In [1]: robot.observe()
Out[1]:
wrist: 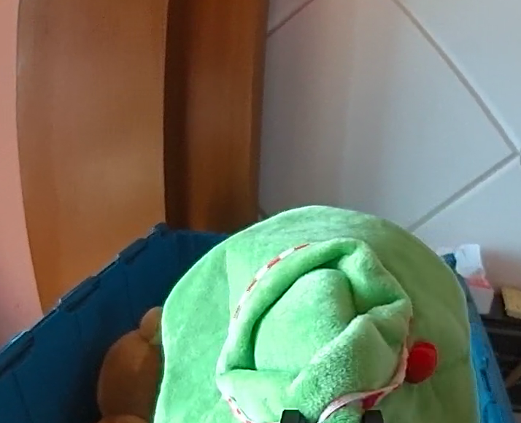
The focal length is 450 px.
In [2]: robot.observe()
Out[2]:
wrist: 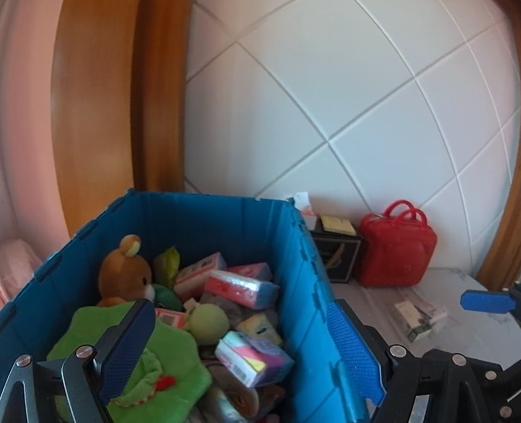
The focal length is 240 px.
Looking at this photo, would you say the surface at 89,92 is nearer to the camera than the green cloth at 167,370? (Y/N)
N
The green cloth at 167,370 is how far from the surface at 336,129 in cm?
About 73.3 centimeters
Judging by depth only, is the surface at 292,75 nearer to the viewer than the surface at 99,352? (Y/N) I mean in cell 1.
N
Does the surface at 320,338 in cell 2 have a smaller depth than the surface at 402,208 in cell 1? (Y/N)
Y
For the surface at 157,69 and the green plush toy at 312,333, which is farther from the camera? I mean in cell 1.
The surface at 157,69
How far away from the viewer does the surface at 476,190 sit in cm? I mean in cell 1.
About 69.6 centimeters
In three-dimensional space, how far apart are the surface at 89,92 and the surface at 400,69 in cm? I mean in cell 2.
About 94.6 centimeters
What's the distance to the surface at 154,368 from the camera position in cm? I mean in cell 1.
About 39.2 centimeters
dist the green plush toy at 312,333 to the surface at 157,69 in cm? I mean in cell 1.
About 57.5 centimeters
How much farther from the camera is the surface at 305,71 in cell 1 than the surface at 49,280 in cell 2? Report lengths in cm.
49.3 centimeters
